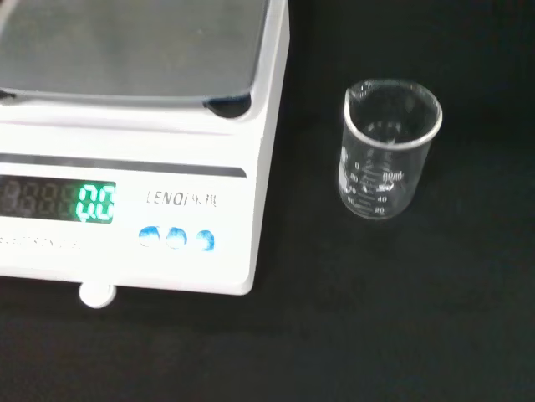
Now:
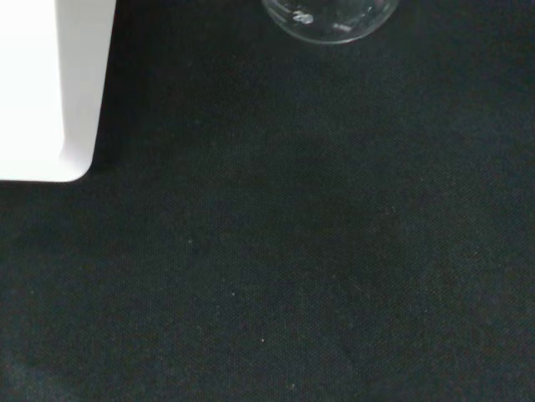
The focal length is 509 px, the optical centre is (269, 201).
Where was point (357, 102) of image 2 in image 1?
[385, 260]
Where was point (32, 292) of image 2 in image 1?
[215, 349]
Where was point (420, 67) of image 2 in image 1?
[418, 243]
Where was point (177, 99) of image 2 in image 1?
[290, 253]
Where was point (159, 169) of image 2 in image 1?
[280, 289]
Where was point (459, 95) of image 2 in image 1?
[440, 259]
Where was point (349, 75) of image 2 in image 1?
[381, 246]
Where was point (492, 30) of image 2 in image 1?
[457, 226]
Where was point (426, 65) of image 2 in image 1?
[422, 243]
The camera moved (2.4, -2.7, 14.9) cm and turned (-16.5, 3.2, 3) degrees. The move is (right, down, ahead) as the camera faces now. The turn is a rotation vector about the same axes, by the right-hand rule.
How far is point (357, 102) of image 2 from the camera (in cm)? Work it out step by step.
In image 1: (385, 260)
Lens distortion: small
With the camera's turn undone = (385, 260) rotated by (16.5, -3.2, -3) degrees = (355, 107)
Disparity in y = 107 - 102 = 5 px, too small to triangulate
Depth by eye ≈ 16.6 cm
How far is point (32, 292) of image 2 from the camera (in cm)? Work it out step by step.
In image 1: (215, 349)
Lens distortion: small
With the camera's turn undone = (215, 349) rotated by (16.5, -3.2, -3) degrees = (192, 202)
Disparity in x = 192 - 32 = 160 px
Pixels from centre = 192 - 269 = -77 px
Depth = (focal length * move right - pixels from centre * move ahead) / disparity = (509 * 2.4 - (-77) * 14.9) / 160 = (1221.6 - (-1147.3)) / 160 = 2368.9 / 160 = 14.8 cm
